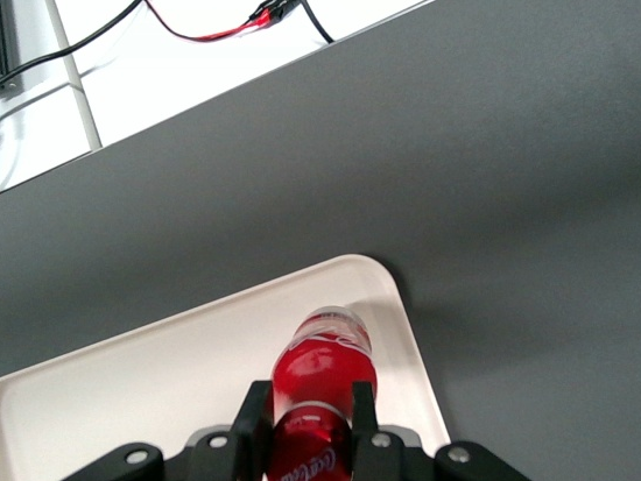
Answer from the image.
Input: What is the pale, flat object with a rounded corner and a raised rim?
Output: Tray
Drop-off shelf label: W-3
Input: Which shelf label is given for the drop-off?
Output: Shelf W-3
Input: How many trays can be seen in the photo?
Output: There is one tray.
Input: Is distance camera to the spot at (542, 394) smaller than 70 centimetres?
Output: Yes
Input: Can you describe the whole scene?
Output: A black gripper reaches in from the bottom edge around a red bottle with white lettering, over a cream tray on a dark grey surface. In the upper left, black and red cables run across a white area.
